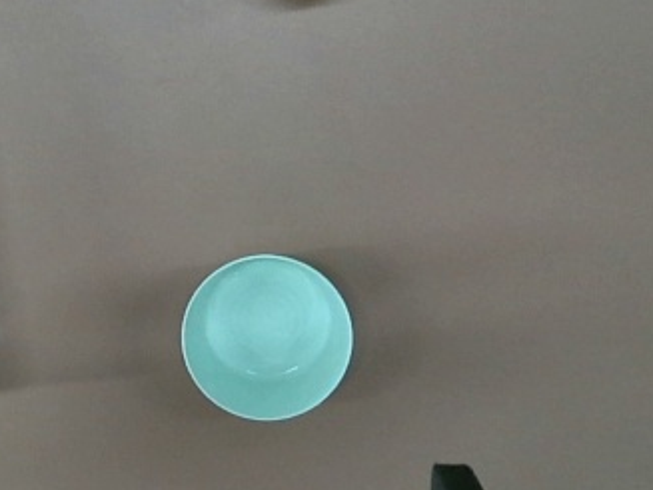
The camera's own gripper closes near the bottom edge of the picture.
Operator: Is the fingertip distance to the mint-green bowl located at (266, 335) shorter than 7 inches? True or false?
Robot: False.
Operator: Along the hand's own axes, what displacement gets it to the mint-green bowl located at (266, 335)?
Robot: Right 0.7 inches, then down 3.5 inches, then forward 16.4 inches.
